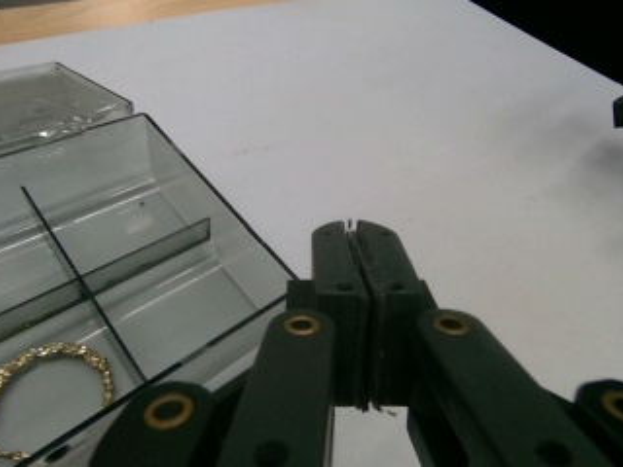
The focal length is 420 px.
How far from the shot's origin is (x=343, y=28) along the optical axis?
41.7 centimetres

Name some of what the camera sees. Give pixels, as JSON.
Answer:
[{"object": "clear box", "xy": [176, 292]}, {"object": "gold bracelet", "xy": [41, 384]}]

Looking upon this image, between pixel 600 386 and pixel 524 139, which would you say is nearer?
pixel 600 386

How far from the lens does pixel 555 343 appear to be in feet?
0.726

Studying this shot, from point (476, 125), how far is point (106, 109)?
0.276 metres

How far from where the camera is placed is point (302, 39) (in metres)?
0.384

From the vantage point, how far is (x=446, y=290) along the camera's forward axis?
0.753 feet

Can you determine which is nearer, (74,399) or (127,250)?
(74,399)

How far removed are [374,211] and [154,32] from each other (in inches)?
9.58

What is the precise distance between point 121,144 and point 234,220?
7.8cm

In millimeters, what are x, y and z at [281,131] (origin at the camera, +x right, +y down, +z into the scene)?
(-21, -70, 291)

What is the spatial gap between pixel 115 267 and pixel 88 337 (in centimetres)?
3.1

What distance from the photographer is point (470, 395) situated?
0.181ft

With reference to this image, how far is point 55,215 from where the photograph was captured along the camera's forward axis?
206 mm

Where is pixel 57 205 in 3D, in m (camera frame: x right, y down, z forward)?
(-0.125, -0.014, 0.205)

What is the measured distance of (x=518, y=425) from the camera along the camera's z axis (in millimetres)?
50

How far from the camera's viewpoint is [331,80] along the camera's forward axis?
1.139ft
